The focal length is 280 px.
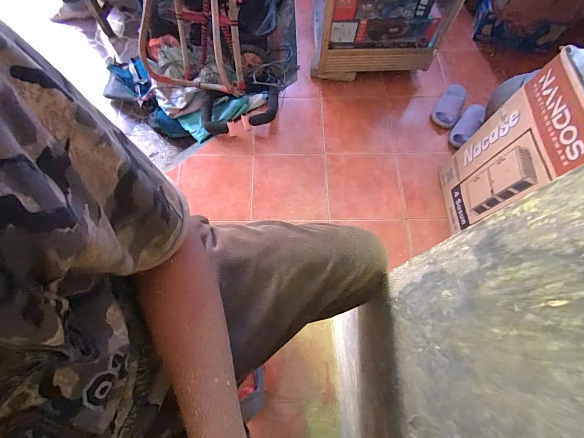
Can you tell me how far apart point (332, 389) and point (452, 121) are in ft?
3.861

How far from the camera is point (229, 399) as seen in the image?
0.779ft

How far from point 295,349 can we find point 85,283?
33.77 inches

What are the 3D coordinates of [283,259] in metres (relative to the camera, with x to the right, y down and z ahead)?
(-0.011, 0.054, 0.382)

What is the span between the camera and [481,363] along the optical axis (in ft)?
0.741

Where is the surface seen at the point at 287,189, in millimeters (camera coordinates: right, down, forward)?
(-20, -115, 1108)

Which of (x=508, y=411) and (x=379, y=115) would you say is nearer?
(x=508, y=411)

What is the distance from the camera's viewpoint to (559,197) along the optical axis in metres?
0.157

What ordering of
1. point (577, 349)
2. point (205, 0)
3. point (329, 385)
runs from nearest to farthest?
point (577, 349) < point (329, 385) < point (205, 0)

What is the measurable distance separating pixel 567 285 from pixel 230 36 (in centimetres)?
138.2

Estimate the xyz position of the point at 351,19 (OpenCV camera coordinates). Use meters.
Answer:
(0.228, -0.764, 1.076)

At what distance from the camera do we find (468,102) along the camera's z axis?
138.6cm

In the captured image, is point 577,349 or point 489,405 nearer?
point 577,349

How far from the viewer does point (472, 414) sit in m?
0.239

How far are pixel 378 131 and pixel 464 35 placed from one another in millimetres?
918

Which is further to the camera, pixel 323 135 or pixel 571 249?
pixel 323 135

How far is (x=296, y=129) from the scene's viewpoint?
4.025 feet

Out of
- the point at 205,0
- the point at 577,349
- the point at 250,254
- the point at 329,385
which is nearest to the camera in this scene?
the point at 577,349

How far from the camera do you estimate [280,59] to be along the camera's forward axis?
4.527ft

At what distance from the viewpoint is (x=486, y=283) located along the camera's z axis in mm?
214

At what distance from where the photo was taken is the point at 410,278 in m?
0.344

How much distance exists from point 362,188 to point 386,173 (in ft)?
0.428

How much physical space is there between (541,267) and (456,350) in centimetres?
12.7
